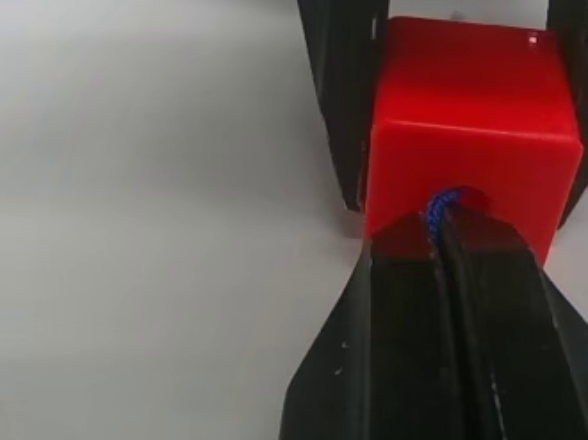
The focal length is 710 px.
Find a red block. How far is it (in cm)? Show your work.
Location: (474, 114)
Opposite edges: (374, 120), (582, 152)
Span in pixels = √((582 − 374)² + (152 − 120)²) = 210 px
Actual span ≈ 2.9 cm
Distance from the camera = focal length × actual span ÷ span in pixels = 710 × 2.9 ÷ 210 = 9.8 cm
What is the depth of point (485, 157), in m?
0.100
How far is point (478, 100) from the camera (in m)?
0.103
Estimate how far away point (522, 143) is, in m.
0.098
